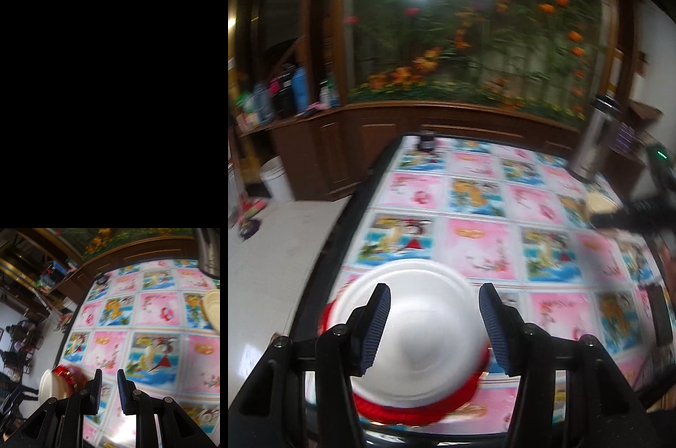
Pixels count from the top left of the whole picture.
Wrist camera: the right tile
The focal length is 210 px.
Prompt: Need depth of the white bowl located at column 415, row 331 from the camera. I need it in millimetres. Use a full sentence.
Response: The camera sees the white bowl located at column 415, row 331 at a depth of 204 mm.

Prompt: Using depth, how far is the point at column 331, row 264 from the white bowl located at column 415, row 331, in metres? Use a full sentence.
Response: Measured point to point, the point at column 331, row 264 and the white bowl located at column 415, row 331 are 0.205 m apart.

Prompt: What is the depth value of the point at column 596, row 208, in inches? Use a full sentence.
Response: From where the picture was taken, the point at column 596, row 208 is about 19.8 in away.

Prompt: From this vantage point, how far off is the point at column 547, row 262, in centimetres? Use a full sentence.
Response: From where the picture was taken, the point at column 547, row 262 is about 36.5 cm away.

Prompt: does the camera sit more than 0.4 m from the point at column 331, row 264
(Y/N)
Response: N

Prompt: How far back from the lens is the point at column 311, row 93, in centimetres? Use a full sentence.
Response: The point at column 311, row 93 lies at roughly 101.5 cm from the camera.

